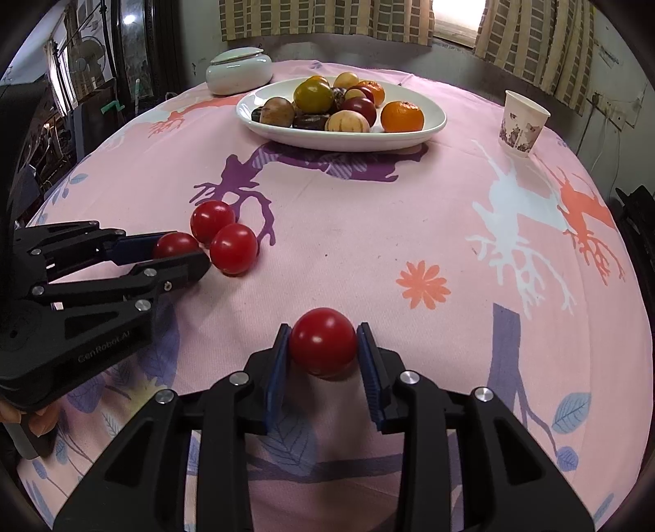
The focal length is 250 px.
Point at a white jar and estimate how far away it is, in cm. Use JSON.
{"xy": [235, 71], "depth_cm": 33.6}
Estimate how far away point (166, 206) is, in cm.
19.0
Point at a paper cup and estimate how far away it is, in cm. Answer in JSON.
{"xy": [519, 141], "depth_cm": 23.5}
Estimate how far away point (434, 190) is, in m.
0.195
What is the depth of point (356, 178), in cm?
20.1
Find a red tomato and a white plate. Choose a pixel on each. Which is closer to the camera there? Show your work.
Red tomato: at (324, 339), depth: about 10.1 cm
White plate: at (376, 141), depth: about 19.0 cm
Compare the depths: 10.1 < 19.0
Closer: red tomato
